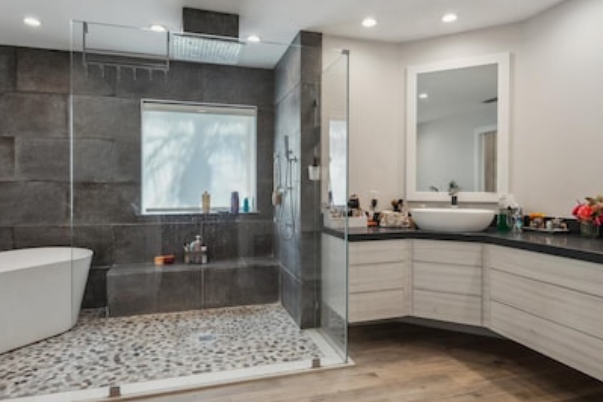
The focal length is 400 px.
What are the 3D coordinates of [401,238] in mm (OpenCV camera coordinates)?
(743, 277, 2977)

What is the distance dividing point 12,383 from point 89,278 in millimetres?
1173

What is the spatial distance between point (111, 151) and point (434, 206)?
2.59 metres

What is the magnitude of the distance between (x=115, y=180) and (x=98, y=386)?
4.42 ft

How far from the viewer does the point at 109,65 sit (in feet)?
8.93

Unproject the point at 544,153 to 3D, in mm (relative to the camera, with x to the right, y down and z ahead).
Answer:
(1816, -355, 2977)

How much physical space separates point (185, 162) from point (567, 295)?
98.7 inches

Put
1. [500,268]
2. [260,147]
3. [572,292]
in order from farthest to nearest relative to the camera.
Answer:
[260,147], [500,268], [572,292]

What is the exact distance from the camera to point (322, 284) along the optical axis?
3.24 m

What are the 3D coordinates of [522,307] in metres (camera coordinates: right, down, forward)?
(1.34, 0.65, 2.43)

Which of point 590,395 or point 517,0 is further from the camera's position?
point 517,0

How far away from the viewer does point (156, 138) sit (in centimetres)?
284

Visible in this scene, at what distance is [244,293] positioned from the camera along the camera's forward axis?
3260mm

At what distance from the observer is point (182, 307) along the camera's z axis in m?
3.10

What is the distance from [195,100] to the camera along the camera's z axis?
289 cm

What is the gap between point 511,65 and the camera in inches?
125

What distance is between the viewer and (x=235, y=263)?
3.18 meters

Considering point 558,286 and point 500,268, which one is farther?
point 500,268

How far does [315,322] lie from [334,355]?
448mm

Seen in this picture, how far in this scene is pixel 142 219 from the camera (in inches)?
116

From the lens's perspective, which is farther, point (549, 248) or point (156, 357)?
point (156, 357)

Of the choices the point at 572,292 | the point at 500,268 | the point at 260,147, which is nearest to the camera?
the point at 572,292

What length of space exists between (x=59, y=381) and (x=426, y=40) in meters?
3.75
